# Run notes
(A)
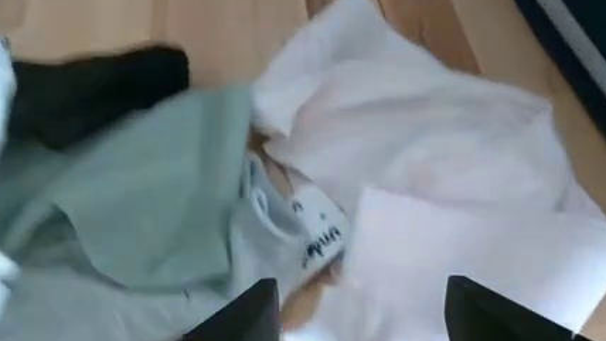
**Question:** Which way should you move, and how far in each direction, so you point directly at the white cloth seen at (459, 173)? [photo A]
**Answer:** Right 0.048 metres / up 0.002 metres.

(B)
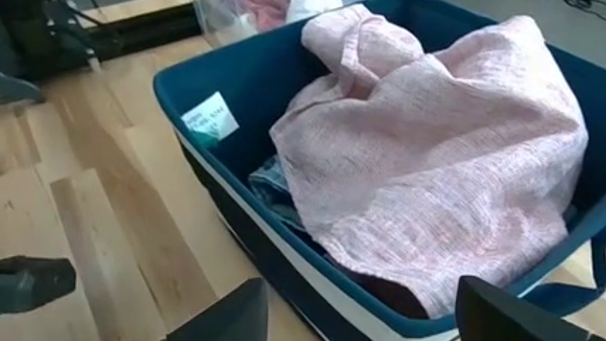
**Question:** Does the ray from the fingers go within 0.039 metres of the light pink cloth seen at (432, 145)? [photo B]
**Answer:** No.

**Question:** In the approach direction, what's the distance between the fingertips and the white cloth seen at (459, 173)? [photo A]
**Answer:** 0.102 metres.

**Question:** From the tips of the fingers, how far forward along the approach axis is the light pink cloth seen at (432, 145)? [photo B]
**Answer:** 0.213 metres.

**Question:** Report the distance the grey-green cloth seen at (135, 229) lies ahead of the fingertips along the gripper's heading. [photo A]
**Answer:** 0.079 metres.

